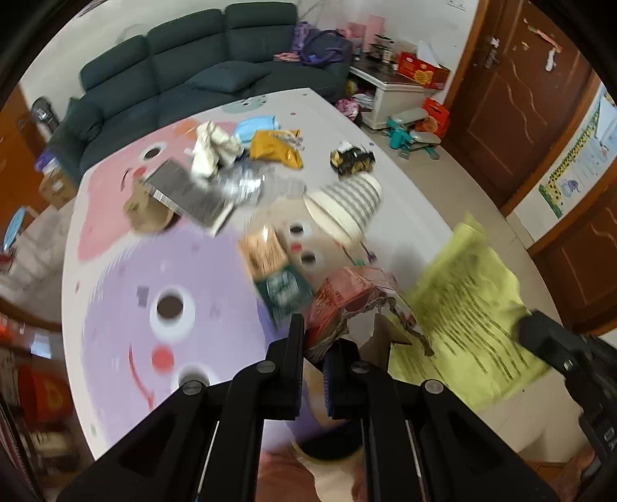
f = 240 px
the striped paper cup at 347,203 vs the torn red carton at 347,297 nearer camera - the torn red carton
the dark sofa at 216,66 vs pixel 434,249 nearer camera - pixel 434,249
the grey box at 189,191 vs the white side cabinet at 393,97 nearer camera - the grey box
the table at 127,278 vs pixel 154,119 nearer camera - the table at 127,278
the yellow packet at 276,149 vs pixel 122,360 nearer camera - pixel 122,360
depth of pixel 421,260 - 11.4 inches
